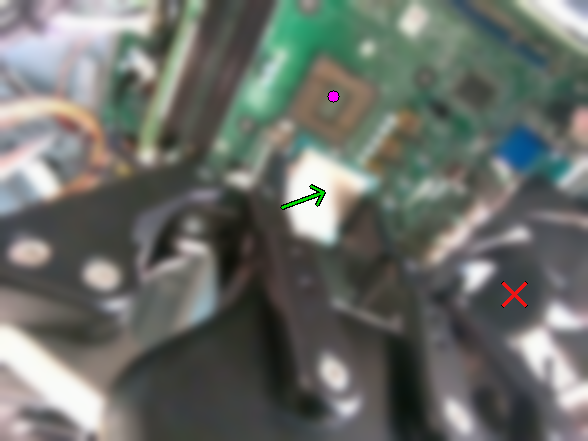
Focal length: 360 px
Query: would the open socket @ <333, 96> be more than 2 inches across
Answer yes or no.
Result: no
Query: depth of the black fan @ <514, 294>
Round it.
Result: 6 inches
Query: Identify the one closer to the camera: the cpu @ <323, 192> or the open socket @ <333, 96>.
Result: the cpu
